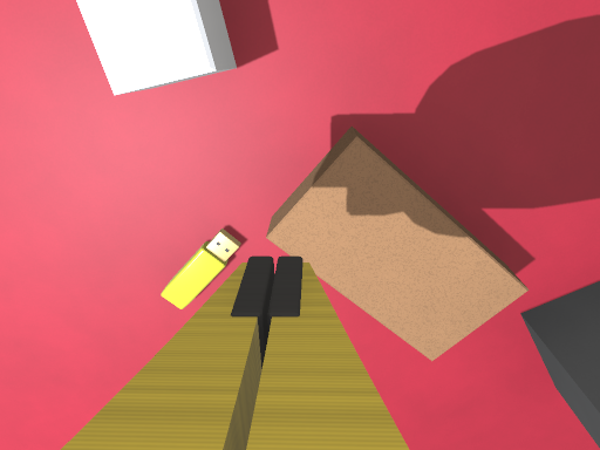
Please tell me the depth of the block at (157, 41) as seen from the camera. Reply in plain English. Answer: Somewhere near 11.6 centimeters.
the camera and the USB stick at (200, 270) less than 9 centimeters apart? Answer: no
Say the depth of the box at (393, 249). Reply in plain English. Answer: The box at (393, 249) sits about 15.6 centimeters away.
distance from camera to the point at (36, 231)? Reply in plain English. Answer: I'd estimate 18.8 centimeters.
For the point at (311, 222) and the point at (363, 335), whose distance to the camera is larger? Reply in plain English. Answer: The point at (363, 335) is the more distant one.
Checking: how far is the point at (529, 437) from my camera right now? Reply in plain English. Answer: About 23.6 centimeters.
depth of the point at (369, 290)
Reply in plain English. Answer: Its depth is about 16.5 centimeters.
